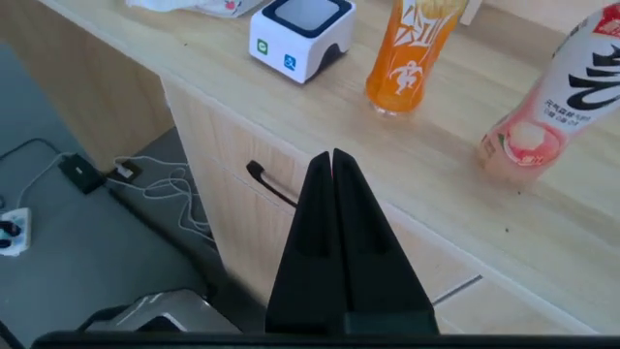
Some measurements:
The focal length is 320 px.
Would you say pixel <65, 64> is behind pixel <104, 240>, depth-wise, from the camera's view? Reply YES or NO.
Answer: NO.
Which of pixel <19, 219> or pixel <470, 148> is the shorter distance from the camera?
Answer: pixel <470, 148>
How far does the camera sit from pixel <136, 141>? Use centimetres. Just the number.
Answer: 146.3
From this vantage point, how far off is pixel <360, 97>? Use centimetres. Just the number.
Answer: 42.0
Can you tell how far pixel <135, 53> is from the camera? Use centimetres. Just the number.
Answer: 43.4
